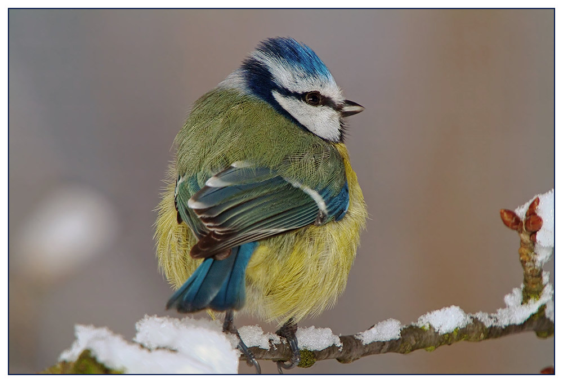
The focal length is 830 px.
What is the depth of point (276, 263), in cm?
21.7
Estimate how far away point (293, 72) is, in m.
0.245
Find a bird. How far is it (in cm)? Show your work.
Location: (263, 195)
Endpoints: (247, 357), (285, 37)
Size in pixels = sqrt((285 - 247)^2 + (357 - 37)^2) = 322 px
Physical size: about 8.8 cm
Depth = focal length * physical size / size in pixels = 830 * 8.8 / 322 = 22.7 cm
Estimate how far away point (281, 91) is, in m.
0.248
